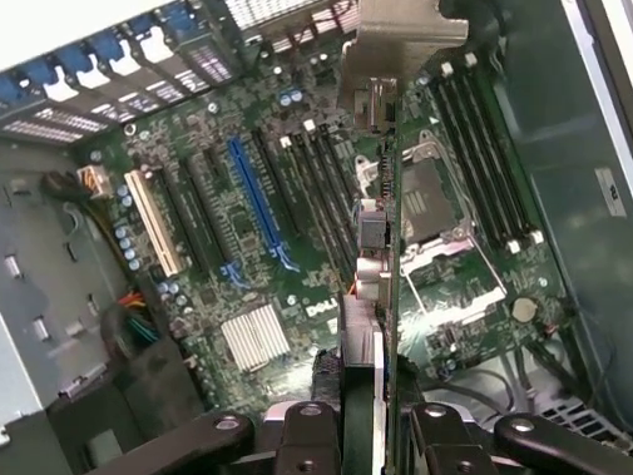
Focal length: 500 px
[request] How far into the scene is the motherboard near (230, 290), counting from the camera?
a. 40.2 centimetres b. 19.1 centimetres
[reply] a
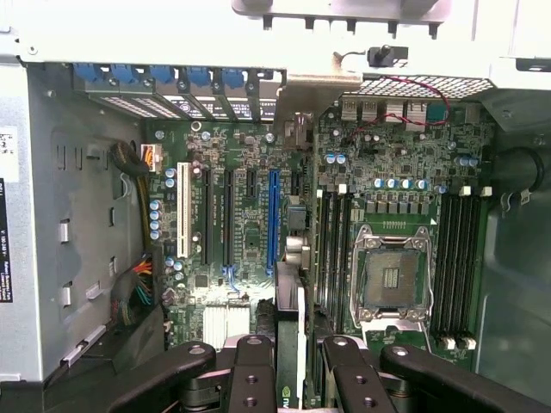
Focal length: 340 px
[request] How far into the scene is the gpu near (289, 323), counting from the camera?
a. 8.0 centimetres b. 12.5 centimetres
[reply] b
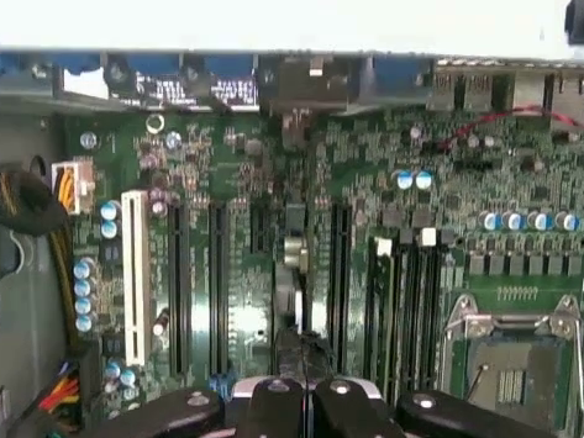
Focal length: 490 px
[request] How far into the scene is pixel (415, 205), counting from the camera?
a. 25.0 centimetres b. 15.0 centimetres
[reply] a
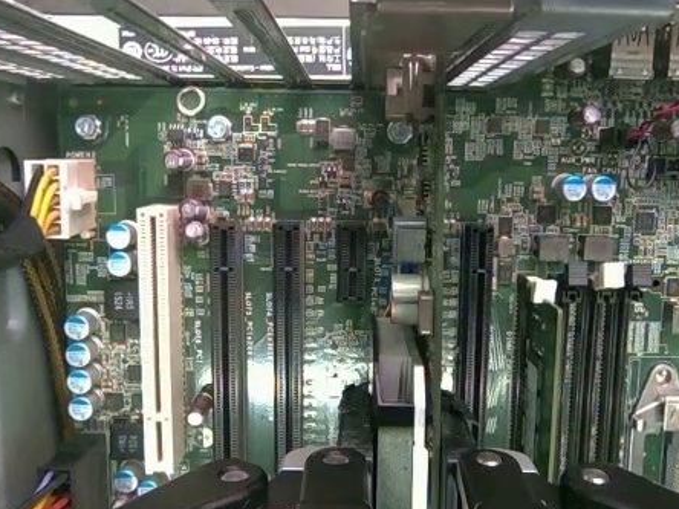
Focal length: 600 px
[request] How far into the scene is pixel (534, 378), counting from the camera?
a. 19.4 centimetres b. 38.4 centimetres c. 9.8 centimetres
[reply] a
